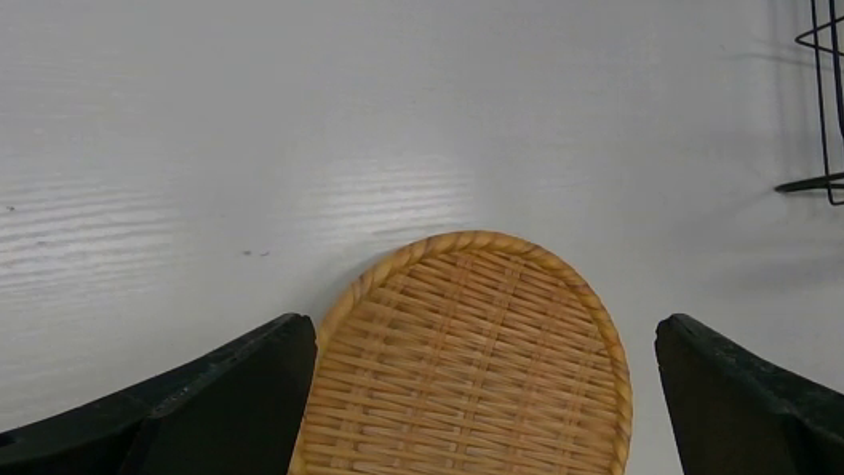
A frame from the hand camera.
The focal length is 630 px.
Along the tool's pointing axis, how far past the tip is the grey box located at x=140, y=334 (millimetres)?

I'd need a view that shows the grey box, and this one doesn't.

